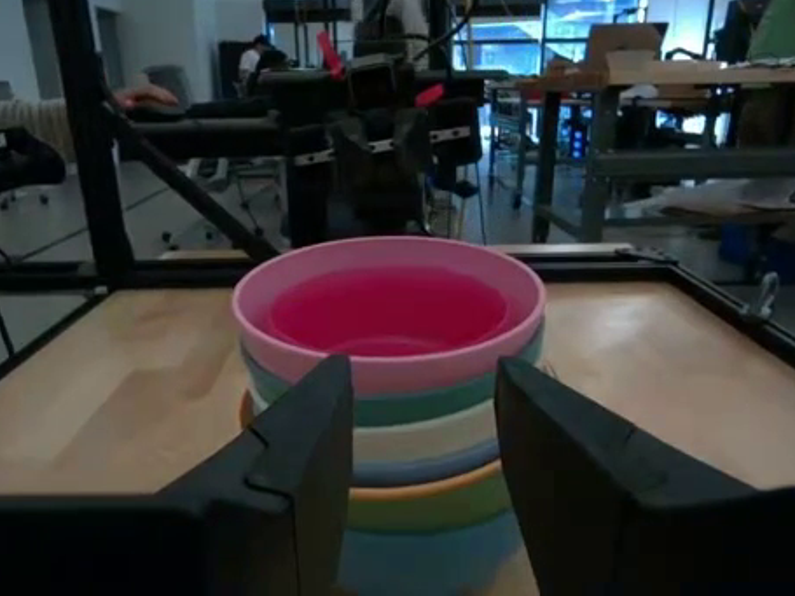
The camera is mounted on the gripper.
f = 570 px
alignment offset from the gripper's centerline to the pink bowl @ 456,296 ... 1.7 in to the right, 2.7 in down
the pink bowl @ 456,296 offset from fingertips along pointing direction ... 8.5 in
